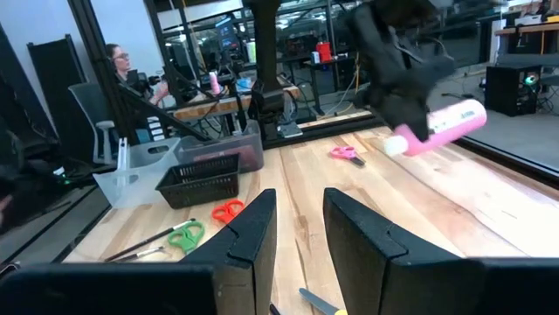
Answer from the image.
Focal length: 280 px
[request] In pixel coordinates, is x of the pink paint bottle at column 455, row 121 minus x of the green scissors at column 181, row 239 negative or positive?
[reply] positive
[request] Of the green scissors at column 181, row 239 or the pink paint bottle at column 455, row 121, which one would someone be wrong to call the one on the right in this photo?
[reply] the green scissors
